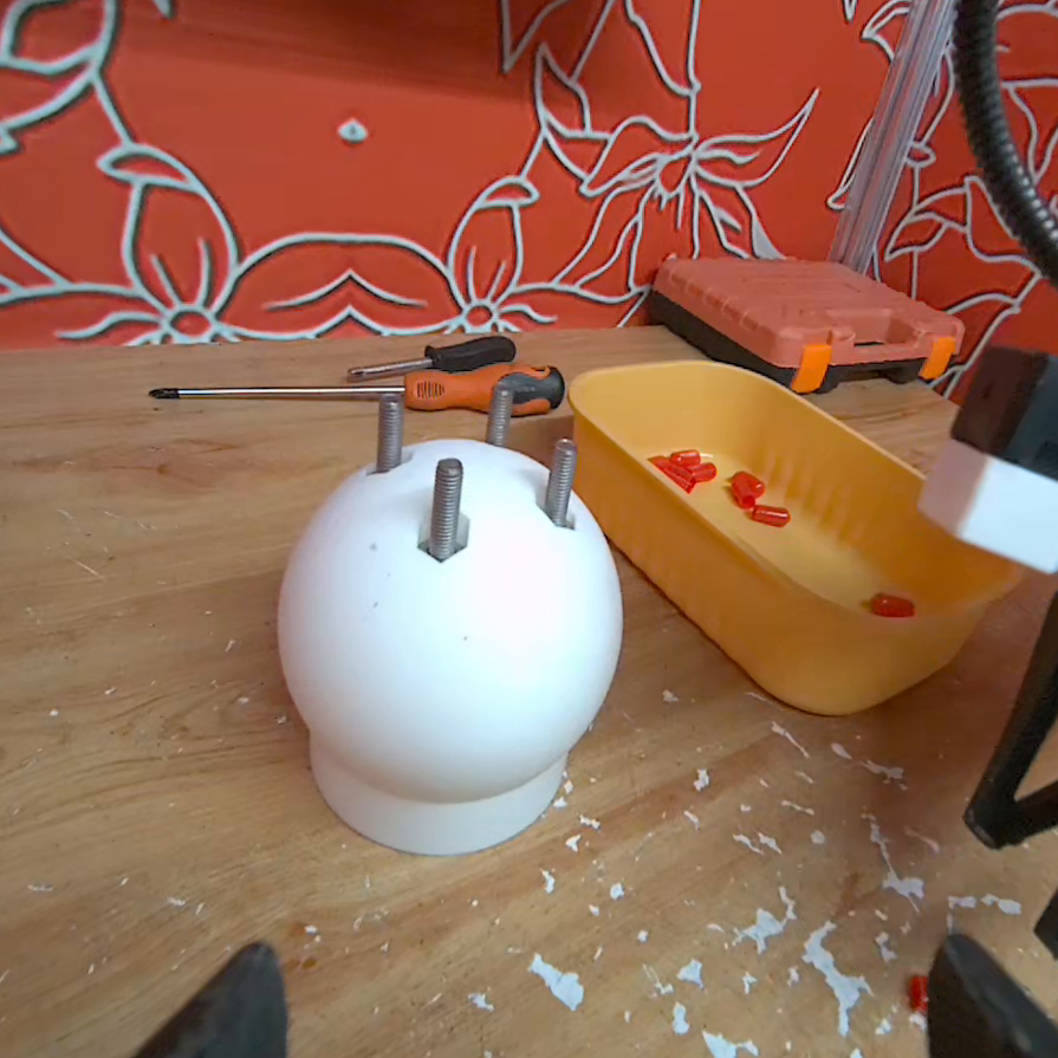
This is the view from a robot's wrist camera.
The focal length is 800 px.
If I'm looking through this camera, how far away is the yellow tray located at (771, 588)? About 13.7 in
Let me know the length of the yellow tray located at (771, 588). About 9.7 in
